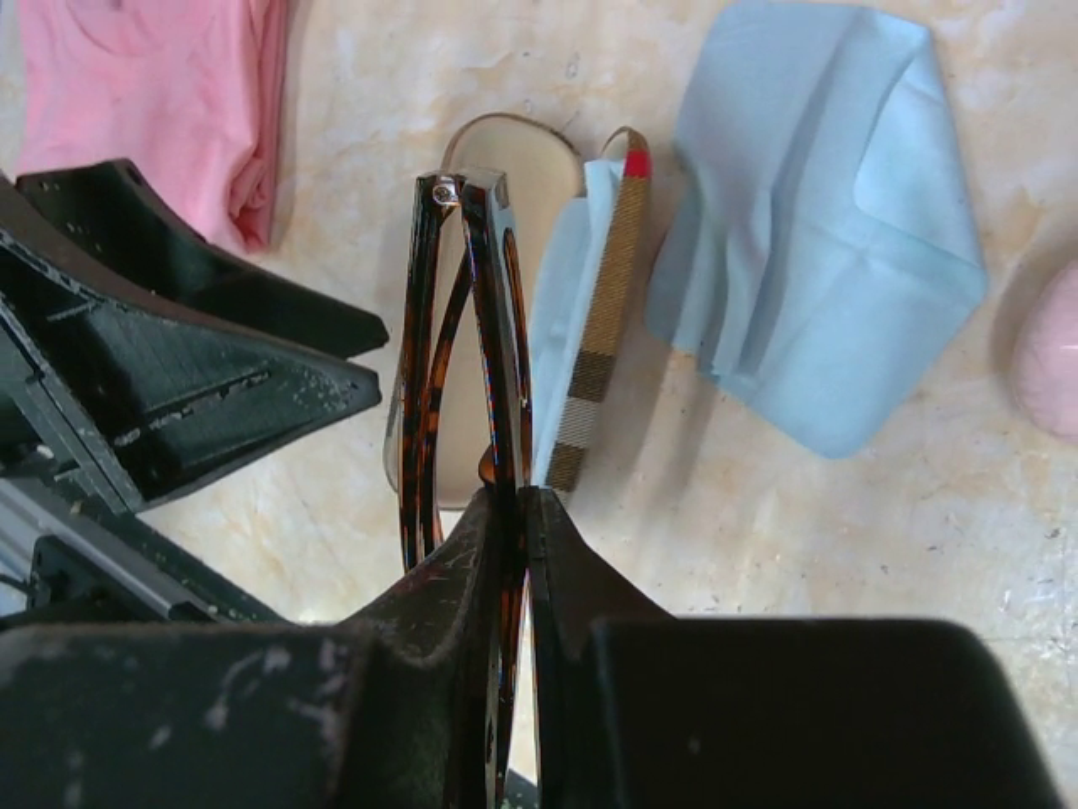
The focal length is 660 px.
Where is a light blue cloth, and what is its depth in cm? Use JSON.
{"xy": [817, 273], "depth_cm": 23.5}
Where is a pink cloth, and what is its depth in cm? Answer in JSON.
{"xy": [165, 85], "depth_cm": 37.9}
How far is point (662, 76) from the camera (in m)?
0.26
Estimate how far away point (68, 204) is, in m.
0.22
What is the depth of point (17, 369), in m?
0.18
